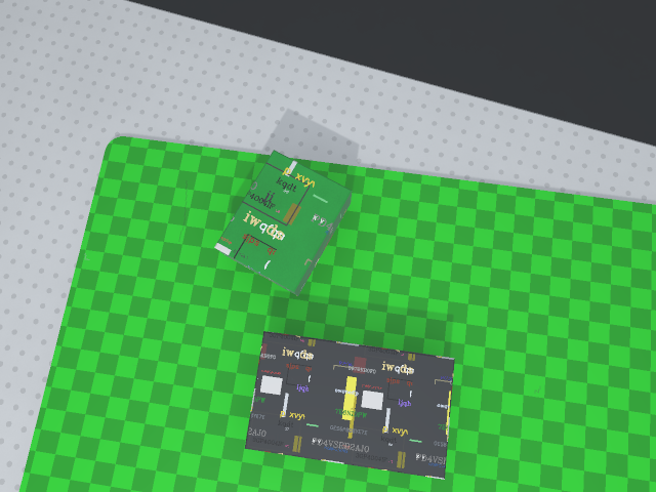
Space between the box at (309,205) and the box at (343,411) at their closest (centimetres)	2.3
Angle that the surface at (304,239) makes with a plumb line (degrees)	90
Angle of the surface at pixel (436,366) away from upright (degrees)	90
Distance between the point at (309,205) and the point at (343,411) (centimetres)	11.5
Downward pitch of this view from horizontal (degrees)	79
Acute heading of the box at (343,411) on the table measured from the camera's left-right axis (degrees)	8
